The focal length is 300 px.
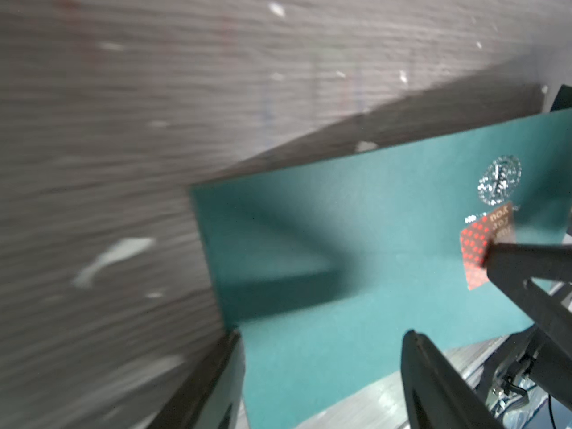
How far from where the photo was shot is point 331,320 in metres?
0.112

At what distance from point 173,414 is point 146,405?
3.0cm

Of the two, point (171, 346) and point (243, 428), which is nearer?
point (171, 346)

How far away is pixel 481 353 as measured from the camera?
0.260 meters

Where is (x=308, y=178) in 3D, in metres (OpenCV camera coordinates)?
(0.007, -0.010, 0.086)

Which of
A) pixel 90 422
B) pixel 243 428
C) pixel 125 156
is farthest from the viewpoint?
pixel 243 428

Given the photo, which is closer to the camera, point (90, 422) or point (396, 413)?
point (90, 422)

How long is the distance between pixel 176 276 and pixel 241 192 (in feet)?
0.087

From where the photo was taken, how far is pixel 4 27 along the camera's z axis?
0.050 meters

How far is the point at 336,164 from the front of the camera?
0.087 meters

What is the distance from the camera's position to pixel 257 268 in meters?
0.092

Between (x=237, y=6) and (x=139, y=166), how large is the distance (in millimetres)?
39

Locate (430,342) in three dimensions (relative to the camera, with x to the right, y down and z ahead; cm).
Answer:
(4.3, 3.5, 8.7)

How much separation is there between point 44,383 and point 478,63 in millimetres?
164

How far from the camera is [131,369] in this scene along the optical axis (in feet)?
0.286

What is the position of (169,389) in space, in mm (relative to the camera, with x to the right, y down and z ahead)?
(-33, 47, 96)

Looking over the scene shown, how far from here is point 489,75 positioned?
11.6 cm

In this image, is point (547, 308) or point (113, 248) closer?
point (113, 248)

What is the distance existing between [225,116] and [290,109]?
18mm

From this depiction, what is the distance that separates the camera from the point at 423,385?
0.271 feet

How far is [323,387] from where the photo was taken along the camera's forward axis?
0.420 ft

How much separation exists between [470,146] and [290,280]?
7.6cm

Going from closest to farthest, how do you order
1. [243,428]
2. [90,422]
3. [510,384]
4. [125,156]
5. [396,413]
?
[125,156]
[90,422]
[243,428]
[396,413]
[510,384]
